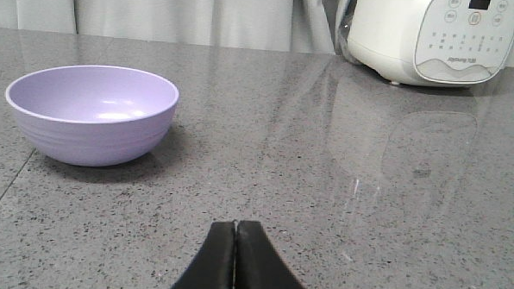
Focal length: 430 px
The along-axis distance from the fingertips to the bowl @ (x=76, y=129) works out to 186 millimeters.
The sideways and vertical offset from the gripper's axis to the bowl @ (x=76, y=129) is 111 millimeters to the left and 27 millimeters down.
